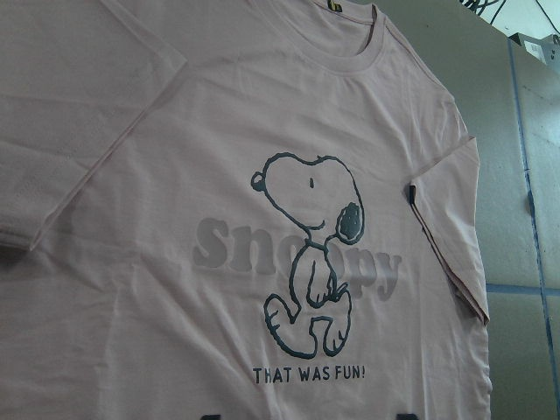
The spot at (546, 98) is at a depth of 69.5 cm.
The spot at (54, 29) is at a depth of 25.5 cm.
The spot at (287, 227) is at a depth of 32.7 cm.
